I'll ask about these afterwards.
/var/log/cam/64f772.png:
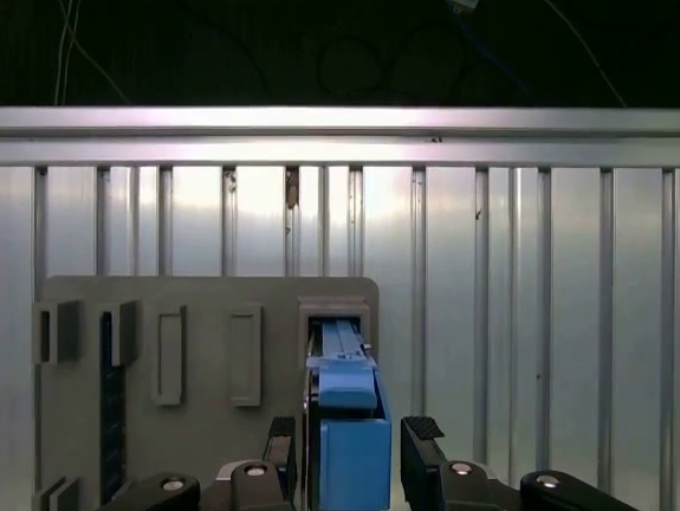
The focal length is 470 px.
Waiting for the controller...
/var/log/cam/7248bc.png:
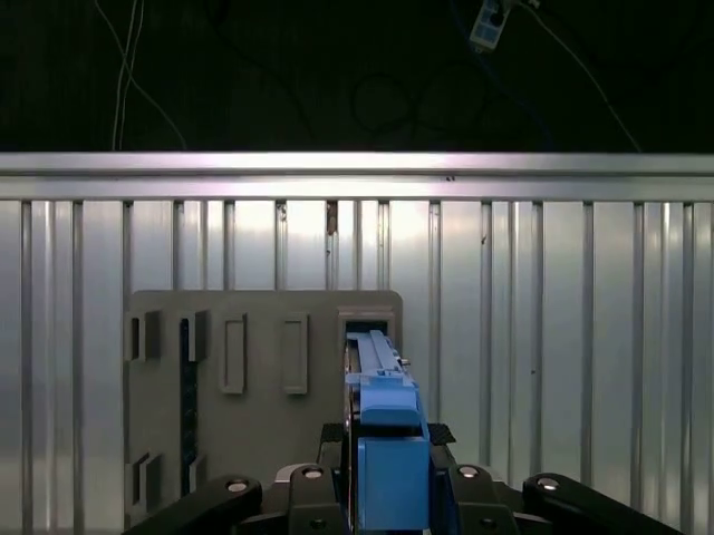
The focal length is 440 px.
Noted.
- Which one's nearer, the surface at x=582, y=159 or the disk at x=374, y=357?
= disk at x=374, y=357
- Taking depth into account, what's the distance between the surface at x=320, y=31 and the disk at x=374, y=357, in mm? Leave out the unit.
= 1205
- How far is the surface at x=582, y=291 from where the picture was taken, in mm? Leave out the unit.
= 345
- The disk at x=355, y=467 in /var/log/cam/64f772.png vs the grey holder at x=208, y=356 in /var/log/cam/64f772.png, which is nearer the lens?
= disk
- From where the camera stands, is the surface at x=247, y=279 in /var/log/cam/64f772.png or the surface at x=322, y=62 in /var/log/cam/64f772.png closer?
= surface at x=247, y=279 in /var/log/cam/64f772.png
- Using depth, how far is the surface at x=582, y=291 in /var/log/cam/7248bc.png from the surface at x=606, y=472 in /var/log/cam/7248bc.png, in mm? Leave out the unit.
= 144
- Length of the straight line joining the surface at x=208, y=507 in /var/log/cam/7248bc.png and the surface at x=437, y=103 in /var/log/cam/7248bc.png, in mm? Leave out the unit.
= 1213
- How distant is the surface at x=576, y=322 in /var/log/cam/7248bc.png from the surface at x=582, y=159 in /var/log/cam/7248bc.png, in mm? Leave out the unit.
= 127
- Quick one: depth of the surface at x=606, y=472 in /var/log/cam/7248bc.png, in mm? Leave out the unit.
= 345
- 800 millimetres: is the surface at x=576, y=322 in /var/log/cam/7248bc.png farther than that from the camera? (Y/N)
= N.
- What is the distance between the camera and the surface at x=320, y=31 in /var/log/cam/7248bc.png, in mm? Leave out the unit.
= 1176
